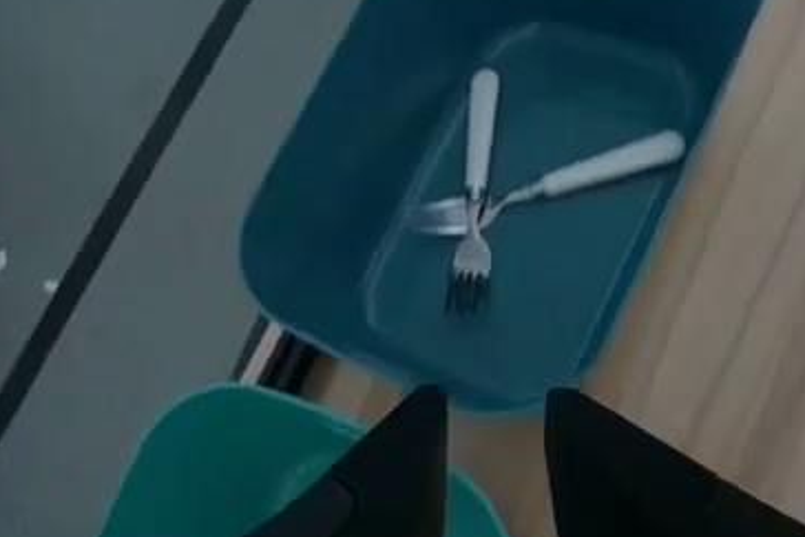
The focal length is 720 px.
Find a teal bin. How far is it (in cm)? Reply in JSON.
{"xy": [607, 23], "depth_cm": 44.3}
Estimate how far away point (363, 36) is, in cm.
37.9
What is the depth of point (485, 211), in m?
0.444
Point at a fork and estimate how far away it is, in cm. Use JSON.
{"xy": [469, 275], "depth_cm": 43.3}
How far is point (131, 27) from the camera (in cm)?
178.2
